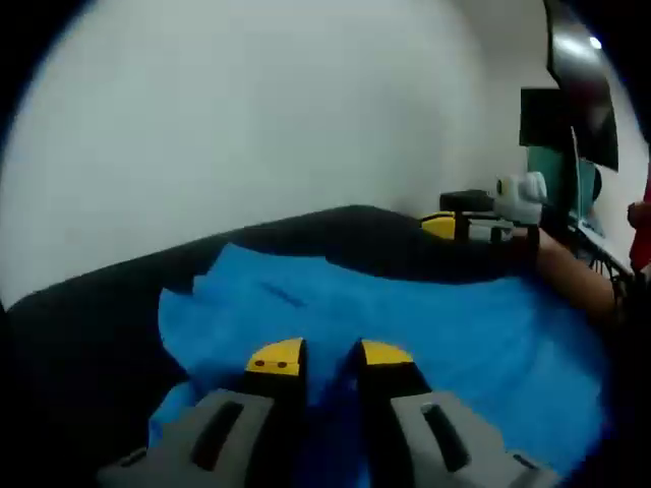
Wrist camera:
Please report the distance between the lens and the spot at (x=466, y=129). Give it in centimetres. Around 126.1 centimetres.
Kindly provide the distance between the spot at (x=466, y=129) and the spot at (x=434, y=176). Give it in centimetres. Approximately 72.9 centimetres.
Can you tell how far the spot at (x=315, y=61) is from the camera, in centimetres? The camera is 40.5 centimetres from the spot at (x=315, y=61).
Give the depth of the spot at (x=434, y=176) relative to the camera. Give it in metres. 1.069 metres or so.
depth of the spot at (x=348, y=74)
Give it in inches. Approximately 19.1 inches.
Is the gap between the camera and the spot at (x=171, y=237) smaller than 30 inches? yep
